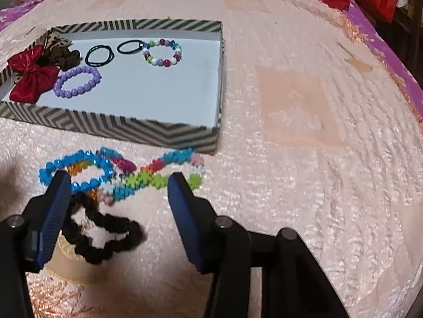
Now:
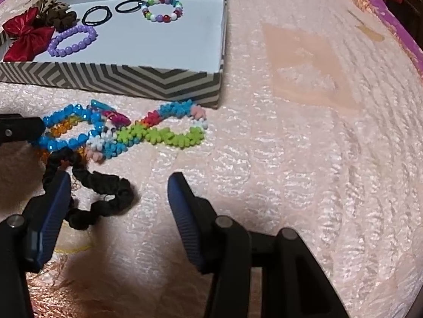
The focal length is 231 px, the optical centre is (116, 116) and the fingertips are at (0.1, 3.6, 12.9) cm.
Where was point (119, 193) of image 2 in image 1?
[130, 234]
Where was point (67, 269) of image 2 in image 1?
[84, 298]
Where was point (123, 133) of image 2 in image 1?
[131, 179]
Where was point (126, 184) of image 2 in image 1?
[136, 225]
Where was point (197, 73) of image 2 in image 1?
[198, 127]
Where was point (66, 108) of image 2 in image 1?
[77, 153]
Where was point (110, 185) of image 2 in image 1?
[121, 227]
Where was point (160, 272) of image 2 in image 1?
[167, 298]
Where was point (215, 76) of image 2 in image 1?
[213, 129]
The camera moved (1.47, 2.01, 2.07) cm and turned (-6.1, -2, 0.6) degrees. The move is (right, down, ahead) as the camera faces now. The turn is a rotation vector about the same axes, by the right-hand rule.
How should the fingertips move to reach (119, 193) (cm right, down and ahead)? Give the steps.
Match in image 1: (130, 234)
Lens distortion: too large to triangulate
Estimated depth: about 14.3 cm
Right of the camera = (x - centre x) * depth / focal length = (119 - 116) * 14.3 / 231 = 0.2 cm
Down from the camera = (y - centre y) * depth / focal length = (193 - 116) * 14.3 / 231 = 4.8 cm
From the fingertips = (right, down, depth) - fingertips = (0.2, 4.8, 14.3) - (0.1, 3.6, 12.9) = (0.1, 1.2, 1.4) cm
Is that point where the fingertips would close? maybe
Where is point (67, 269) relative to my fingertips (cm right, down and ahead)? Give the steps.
Match in image 1: (84, 298)
Lens distortion: noticeable, but triangulation still works here
Corrected for the turn = (84, 298) rotated by (6.1, 2, -0.6) degrees = (96, 261)
Shift in x = 96 - 67 = 29 px
Pixels from centre = 96 - 116 = -20 px
Depth = (focal length * move right - pixels from centre * move ahead) / shift = (231 * 1.47 - (-20) * 2.07) / 29 = (339.57 - (-41.4)) / 29 = 380.97 / 29 = 13.1 cm
Right of the camera: about -3.4 cm
Down from the camera: about 10.5 cm
From the fingertips = (right, down, depth) - fingertips = (-3.4, 10.5, 13.1) - (0.1, 3.6, 12.9) = (-3.5, 6.9, 0.2) cm
Is that point where the fingertips would close? no
